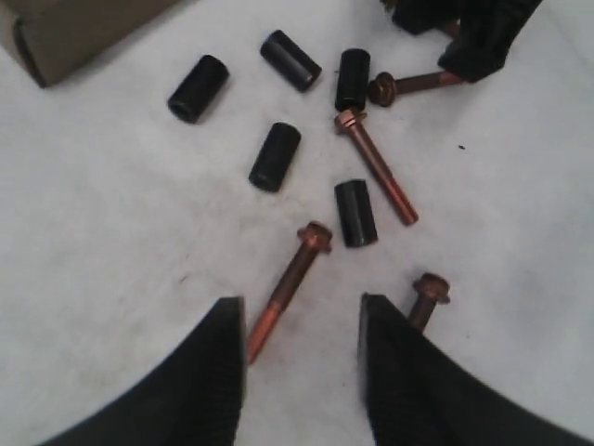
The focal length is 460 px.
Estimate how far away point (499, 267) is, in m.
0.26
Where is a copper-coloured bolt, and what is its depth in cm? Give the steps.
Position in the image: (347, 121)
Opposite edges: (344, 111), (417, 213)
Apparent size = √((417 - 344)² + (213 - 111)²) = 125 px
Real size ≈ 6.6 cm
Distance = focal length · real size / apparent size = 460 · 6.6 / 125 = 24.3 cm
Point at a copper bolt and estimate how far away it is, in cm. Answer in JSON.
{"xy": [316, 236], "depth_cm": 21.8}
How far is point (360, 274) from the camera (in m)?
0.24
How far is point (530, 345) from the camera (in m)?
0.25
